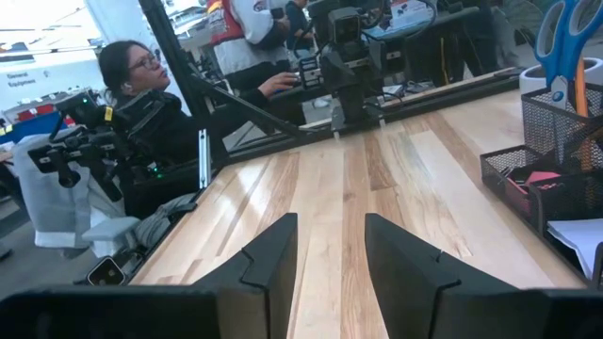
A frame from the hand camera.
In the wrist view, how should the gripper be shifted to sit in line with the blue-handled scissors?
right 26.5cm, then up 5.3cm

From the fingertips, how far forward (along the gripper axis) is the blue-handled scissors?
around 25.3cm

